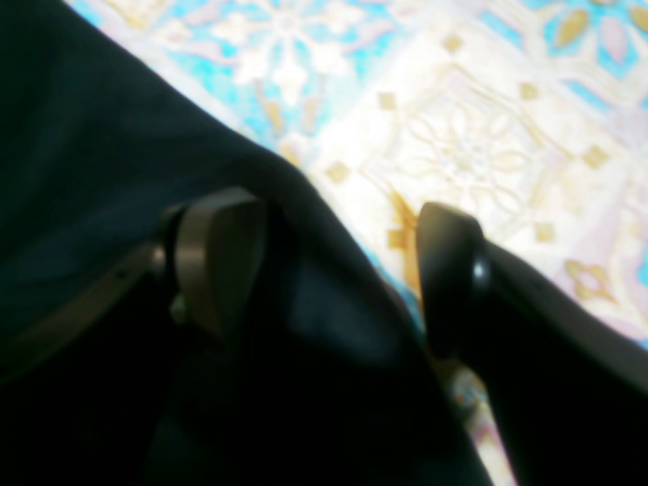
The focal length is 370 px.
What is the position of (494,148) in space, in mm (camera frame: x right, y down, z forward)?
(66, -37, 142)

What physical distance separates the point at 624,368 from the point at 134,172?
14.4 centimetres

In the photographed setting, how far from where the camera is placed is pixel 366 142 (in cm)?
14.6

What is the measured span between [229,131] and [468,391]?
0.122m

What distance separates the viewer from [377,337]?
0.114 meters

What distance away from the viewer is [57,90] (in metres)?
0.138

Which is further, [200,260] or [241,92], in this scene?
[241,92]

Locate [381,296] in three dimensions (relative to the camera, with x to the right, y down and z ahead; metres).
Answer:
(0.018, 0.017, 0.117)

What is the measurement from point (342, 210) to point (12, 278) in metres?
0.121

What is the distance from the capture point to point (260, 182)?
12.7 cm

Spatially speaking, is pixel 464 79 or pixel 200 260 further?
pixel 464 79

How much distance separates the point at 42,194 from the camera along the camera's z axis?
0.436 feet

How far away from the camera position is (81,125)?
0.443 feet

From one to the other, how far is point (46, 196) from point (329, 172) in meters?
0.103

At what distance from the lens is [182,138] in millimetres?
134

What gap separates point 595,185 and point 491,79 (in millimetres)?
56

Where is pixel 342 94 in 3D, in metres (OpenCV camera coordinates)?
(0.008, -0.060, 0.149)

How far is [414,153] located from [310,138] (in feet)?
0.136

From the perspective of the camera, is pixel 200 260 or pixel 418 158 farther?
pixel 418 158

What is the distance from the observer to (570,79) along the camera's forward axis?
0.143 m

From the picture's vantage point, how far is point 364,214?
14.3 centimetres
